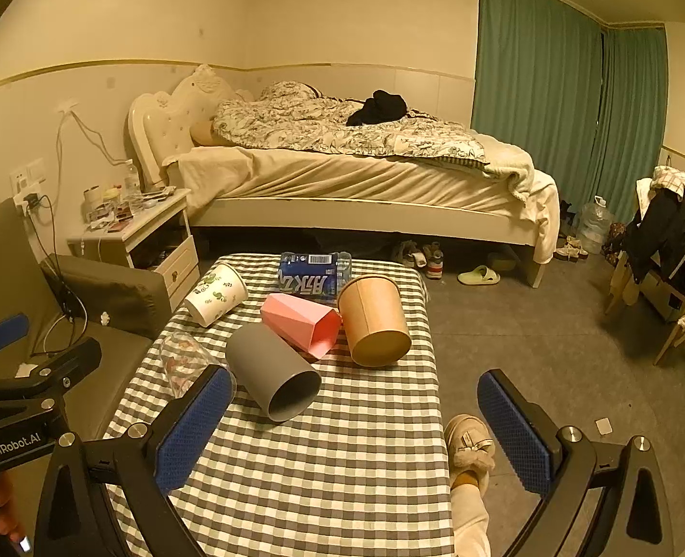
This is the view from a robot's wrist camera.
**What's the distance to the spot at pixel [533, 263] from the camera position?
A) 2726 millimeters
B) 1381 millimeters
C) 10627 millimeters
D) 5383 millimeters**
B

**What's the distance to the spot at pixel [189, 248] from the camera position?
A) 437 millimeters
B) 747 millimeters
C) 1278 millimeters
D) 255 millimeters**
C

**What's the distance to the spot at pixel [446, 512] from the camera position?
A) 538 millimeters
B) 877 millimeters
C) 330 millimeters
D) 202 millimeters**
D

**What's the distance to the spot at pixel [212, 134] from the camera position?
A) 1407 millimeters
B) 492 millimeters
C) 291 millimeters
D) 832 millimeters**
A

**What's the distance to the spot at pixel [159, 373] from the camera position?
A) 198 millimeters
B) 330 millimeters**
B

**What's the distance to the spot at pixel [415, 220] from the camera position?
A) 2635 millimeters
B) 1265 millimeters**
B

